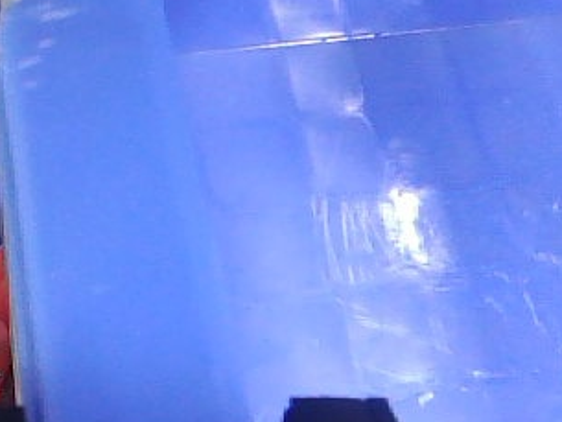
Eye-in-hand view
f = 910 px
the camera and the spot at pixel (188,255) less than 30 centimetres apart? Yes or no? yes
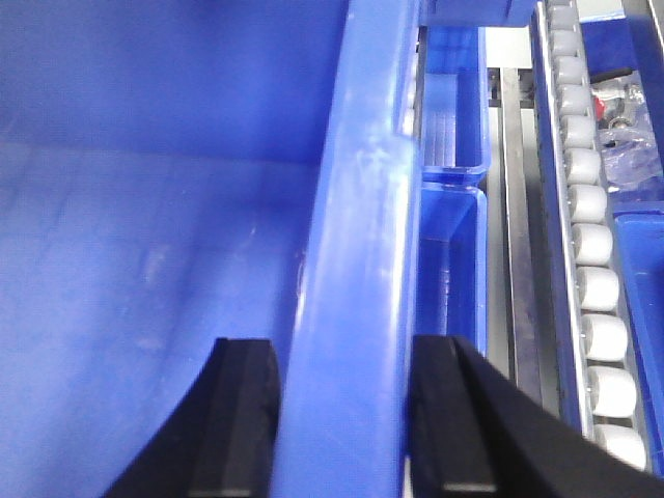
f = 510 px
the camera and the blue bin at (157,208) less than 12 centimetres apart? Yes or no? no
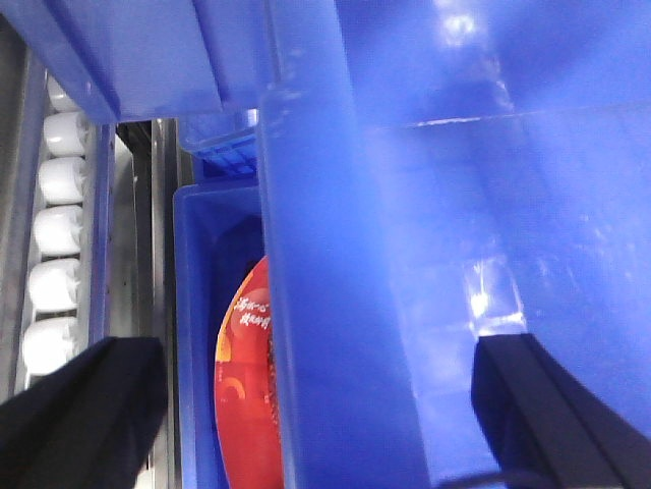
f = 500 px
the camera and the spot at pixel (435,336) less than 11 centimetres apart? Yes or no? no
